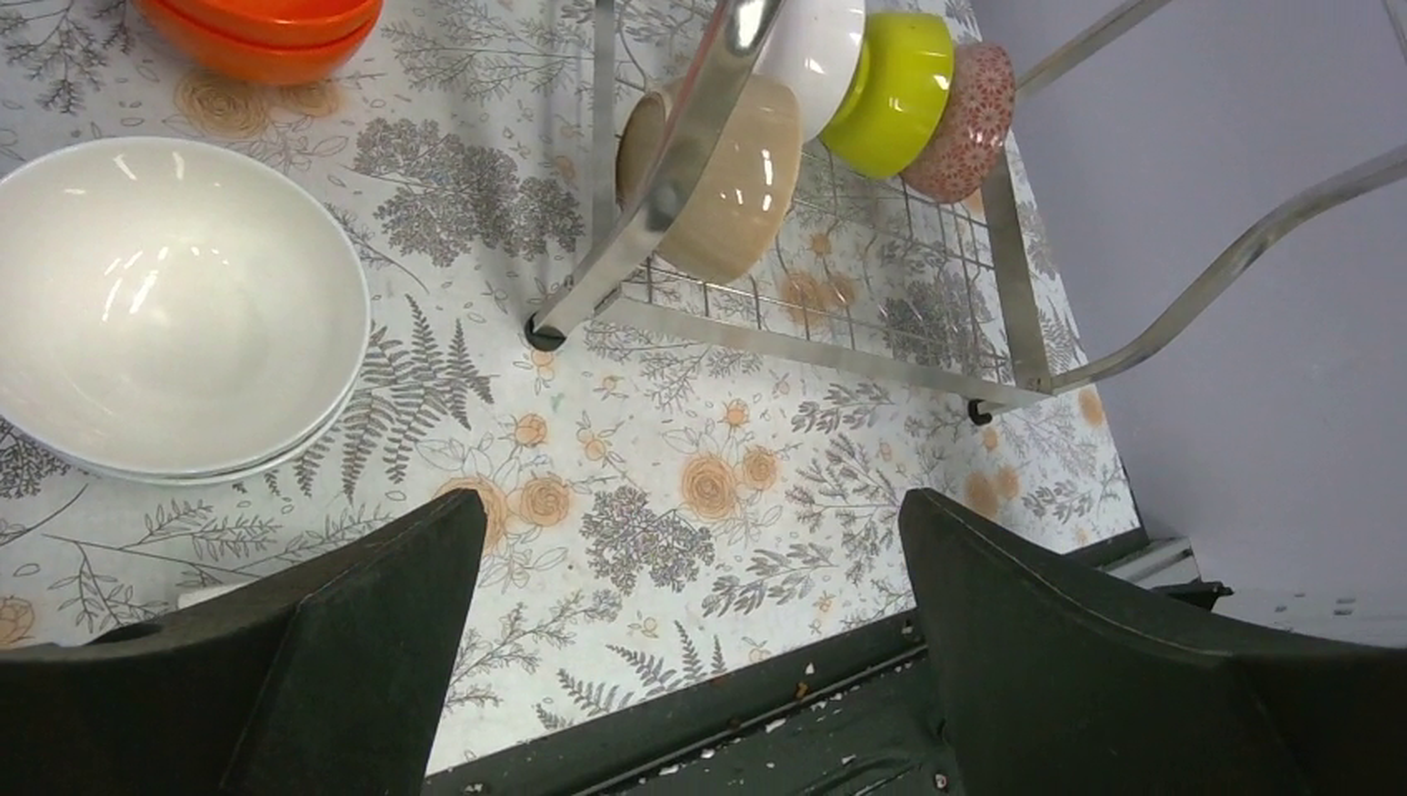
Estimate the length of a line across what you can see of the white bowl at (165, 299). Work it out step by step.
Physical span ≈ 12.0 cm
Edges: (185, 140), (185, 485)
Span in the image = 485 − 140 = 345 px
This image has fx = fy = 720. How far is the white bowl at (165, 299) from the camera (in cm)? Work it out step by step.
Distance = focal length × physical span ÷ span in the image = 720 × 12.0 ÷ 345 = 25.0 cm
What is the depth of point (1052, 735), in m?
0.086
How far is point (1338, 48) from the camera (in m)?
0.600
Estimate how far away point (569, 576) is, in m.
0.378
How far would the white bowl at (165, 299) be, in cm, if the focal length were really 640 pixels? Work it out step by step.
Distance = focal length × physical span ÷ span in the image = 640 × 12.0 ÷ 345 = 22.3 cm
